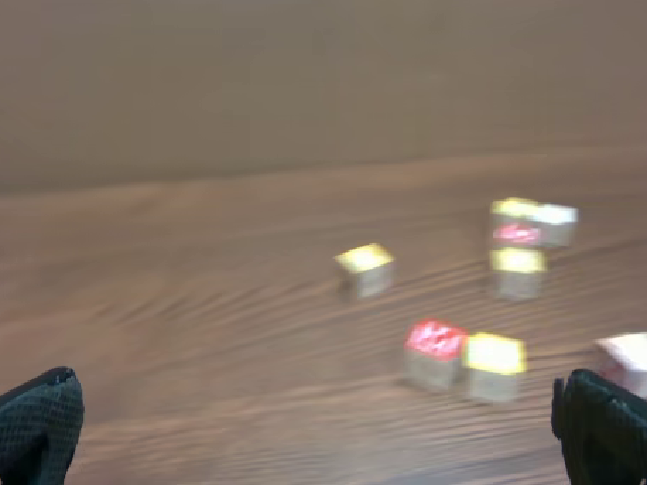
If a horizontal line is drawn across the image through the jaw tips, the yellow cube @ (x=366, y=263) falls above it.
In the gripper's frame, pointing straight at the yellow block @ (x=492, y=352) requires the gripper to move down.
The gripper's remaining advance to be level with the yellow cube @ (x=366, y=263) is 26 cm.
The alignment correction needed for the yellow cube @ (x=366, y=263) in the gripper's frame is 4 cm to the right and 12 cm down.
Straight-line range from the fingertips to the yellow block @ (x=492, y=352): 24 cm.
